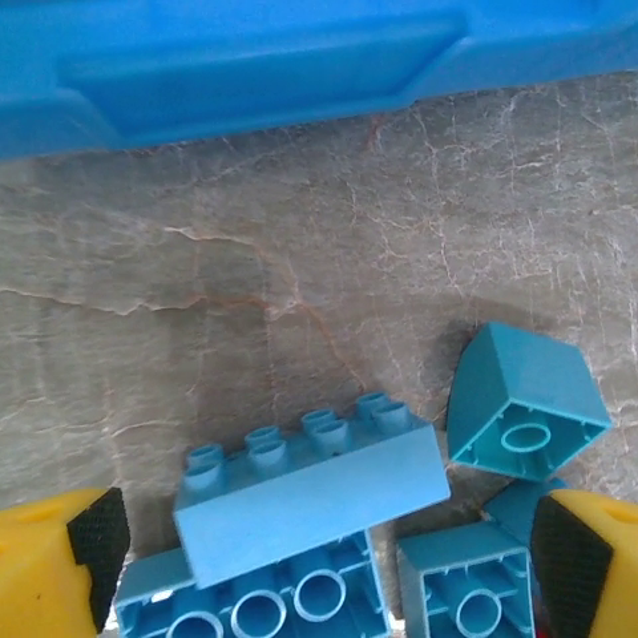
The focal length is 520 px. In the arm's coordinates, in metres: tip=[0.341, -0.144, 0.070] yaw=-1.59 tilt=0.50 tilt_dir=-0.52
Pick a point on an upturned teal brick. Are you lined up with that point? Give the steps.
Upturned teal brick: at (257, 605)
Going straight down, the gripper lands at: (300, 468)
Gap right in the picture: about -0.010 m
Gap up in the picture: about -0.038 m
Picture right, in the arm's axes = (cos(yaw), sin(yaw)) = (cos(-1.59), sin(-1.59)) = (-0.019, -1.000)
Picture up, in the arm's axes = (-sin(yaw), cos(yaw)) = (1.000, -0.019)
Move = gap right * picture right + gap up * picture up = -0.010 * (-0.019, -1.000) + (-0.038) * (1.000, -0.019) = (-0.038, 0.011) m
Goal = tip + move = (0.341, -0.144) + (-0.038, 0.011) = (0.303, -0.133) m
Distance to move = sqrt((-0.038)^2 + 0.011^2) = 0.040 m
Lined up (within 0.02 m)? 0.040 >= 0.02, so no
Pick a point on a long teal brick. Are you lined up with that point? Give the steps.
Long teal brick: at (310, 485)
Going straight down, the gripper lands at: (300, 468)
Gap right in the picture: about 0.002 m
Gap up in the picture: about -0.004 m
Picture right, in the arm's axes = (cos(yaw), sin(yaw)) = (cos(-1.59), sin(-1.59)) = (-0.019, -1.000)
Picture up, in the arm's axes = (-sin(yaw), cos(yaw)) = (1.000, -0.019)
Move = gap right * picture right + gap up * picture up = 0.002 * (-0.019, -1.000) + (-0.004) * (1.000, -0.019) = (-0.004, -0.002) m
Goal = tip + move = (0.341, -0.144) + (-0.004, -0.002) = (0.337, -0.146) m
Distance to move = sqrt((-0.004)^2 + (-0.002)^2) = 0.004 m
Lined up (within 0.02 m)? 0.004 < 0.02, so yes
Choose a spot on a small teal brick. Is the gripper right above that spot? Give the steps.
Small teal brick: at (528, 400)
Going straight down, the gripper lands at: (300, 468)
Gap right in the picture: about 0.058 m
Gap up in the picture: about 0.013 m
Picture right, in the arm's axes = (cos(yaw), sin(yaw)) = (cos(-1.59), sin(-1.59)) = (-0.019, -1.000)
Picture up, in the arm's axes = (-sin(yaw), cos(yaw)) = (1.000, -0.019)
Move = gap right * picture right + gap up * picture up = 0.058 * (-0.019, -1.000) + 0.013 * (1.000, -0.019) = (0.012, -0.058) m
Goal = tip + move = (0.341, -0.144) + (0.012, -0.058) = (0.353, -0.202) m
Distance to move = sqrt(0.012^2 + (-0.058)^2) = 0.059 m
Lined up (within 0.02 m)? 0.059 >= 0.02, so no
